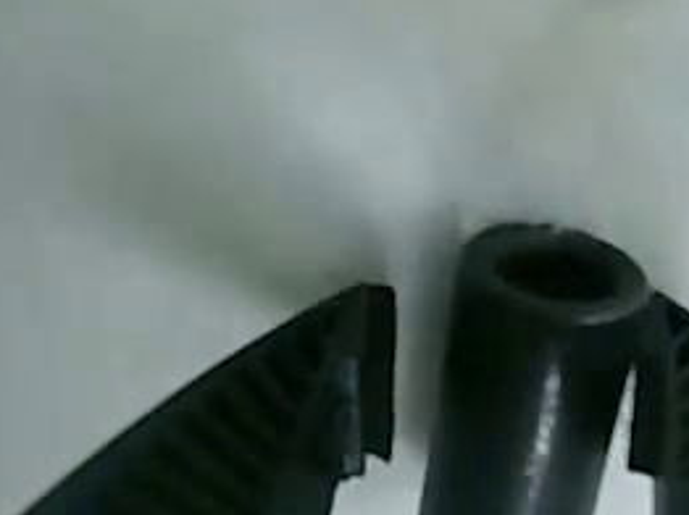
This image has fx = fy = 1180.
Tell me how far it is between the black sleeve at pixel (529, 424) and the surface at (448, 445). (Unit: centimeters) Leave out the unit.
1.2
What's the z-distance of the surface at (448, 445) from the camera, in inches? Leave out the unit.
5.2
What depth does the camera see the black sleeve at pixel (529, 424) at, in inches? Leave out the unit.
4.8
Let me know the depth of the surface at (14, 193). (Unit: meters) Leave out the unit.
0.133
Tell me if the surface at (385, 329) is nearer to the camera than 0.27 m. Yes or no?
Yes.
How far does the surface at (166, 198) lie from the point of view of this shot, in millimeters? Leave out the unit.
131
